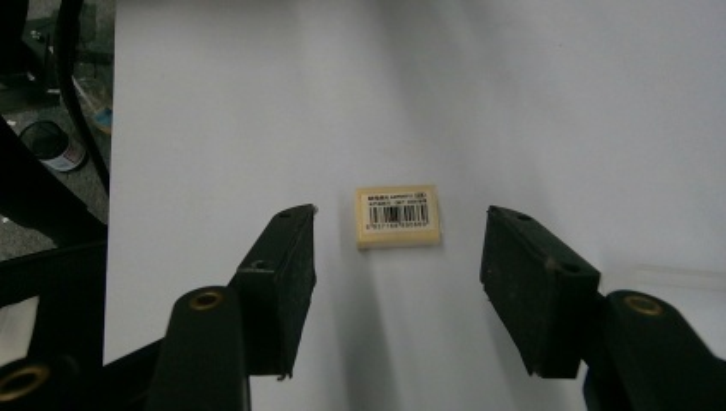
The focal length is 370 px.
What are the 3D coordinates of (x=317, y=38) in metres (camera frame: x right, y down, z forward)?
(-0.023, -0.087, 0.192)

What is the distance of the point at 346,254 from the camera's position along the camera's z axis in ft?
0.500

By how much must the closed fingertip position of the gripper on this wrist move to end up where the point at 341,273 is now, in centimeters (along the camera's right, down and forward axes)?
(-1.7, 1.9, 3.7)

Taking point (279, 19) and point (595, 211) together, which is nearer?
point (595, 211)

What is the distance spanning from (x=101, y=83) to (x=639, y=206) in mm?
1206

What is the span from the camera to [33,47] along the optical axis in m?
1.013

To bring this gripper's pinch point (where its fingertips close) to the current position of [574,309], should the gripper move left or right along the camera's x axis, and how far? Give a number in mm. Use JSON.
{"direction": "right", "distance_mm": 31}

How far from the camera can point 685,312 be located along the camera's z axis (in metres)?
0.143

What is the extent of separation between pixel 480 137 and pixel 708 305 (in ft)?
0.361

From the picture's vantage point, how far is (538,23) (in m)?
0.195

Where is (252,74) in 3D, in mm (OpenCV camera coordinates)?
(-54, -66, 184)

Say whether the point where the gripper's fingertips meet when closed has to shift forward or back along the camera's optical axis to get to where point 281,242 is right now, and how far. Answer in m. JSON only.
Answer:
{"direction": "back", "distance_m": 0.031}

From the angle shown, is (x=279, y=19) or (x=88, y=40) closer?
(x=279, y=19)

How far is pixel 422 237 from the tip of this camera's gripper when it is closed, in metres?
0.034

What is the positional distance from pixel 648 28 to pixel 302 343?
9.10 inches

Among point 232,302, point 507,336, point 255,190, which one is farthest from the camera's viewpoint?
point 255,190

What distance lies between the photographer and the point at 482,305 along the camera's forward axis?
5.70 inches

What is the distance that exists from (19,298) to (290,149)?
0.926ft

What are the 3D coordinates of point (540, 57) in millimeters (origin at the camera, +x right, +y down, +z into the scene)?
(90, -75, 186)

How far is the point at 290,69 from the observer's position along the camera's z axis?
0.185 m

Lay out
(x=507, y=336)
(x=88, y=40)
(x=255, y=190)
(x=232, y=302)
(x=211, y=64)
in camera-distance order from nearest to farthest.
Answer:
1. (x=232, y=302)
2. (x=507, y=336)
3. (x=255, y=190)
4. (x=211, y=64)
5. (x=88, y=40)

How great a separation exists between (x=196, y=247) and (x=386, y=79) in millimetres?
117

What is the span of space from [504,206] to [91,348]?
0.824 ft

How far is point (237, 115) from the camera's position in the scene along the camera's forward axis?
176 millimetres

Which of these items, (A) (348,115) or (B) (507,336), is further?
(A) (348,115)

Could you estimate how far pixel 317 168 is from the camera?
16.6 centimetres

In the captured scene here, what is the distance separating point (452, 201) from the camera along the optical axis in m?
0.160
